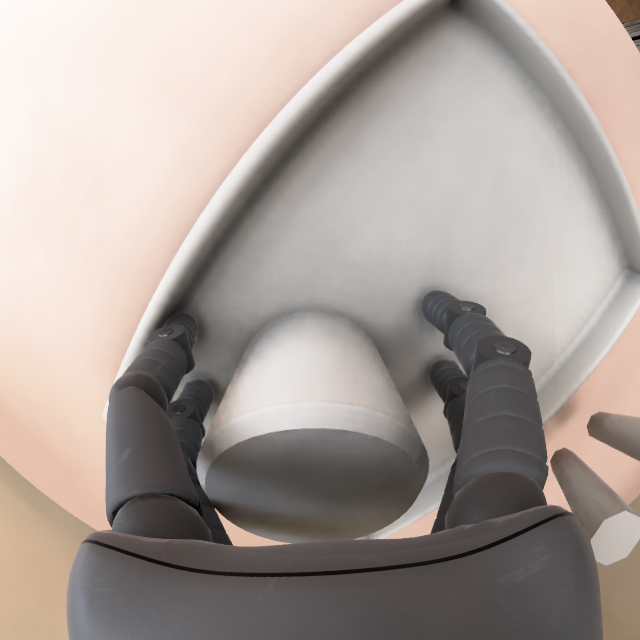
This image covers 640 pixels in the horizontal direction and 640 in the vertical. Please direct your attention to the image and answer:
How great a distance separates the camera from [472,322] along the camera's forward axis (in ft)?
0.310

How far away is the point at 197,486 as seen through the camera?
0.084 meters

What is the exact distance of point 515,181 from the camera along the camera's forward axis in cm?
11.3

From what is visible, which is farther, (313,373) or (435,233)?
(435,233)

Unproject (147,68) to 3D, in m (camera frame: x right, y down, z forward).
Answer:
(-0.083, -0.121, 0.091)

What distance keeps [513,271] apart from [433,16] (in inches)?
5.28

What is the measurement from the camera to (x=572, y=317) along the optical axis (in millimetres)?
144

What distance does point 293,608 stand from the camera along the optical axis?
20 mm

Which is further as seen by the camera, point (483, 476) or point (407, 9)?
point (407, 9)

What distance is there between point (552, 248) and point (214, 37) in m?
0.201

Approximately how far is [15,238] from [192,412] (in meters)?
0.168

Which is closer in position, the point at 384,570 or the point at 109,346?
the point at 384,570

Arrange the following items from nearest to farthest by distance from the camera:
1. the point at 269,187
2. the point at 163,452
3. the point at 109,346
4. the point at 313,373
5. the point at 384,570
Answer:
the point at 384,570 < the point at 163,452 < the point at 313,373 < the point at 269,187 < the point at 109,346

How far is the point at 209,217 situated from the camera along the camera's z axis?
96mm

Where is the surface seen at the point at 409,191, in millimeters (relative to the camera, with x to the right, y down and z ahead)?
(38, -55, 116)

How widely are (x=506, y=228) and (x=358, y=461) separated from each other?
0.126 metres

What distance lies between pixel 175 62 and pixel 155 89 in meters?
0.016

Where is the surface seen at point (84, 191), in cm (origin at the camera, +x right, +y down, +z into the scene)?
(-12.3, -6.7, 11.2)

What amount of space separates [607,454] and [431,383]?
0.363m

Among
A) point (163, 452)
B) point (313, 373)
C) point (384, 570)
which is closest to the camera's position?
point (384, 570)

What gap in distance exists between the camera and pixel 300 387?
77mm

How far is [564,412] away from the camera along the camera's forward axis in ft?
0.610

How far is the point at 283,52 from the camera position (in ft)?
0.309
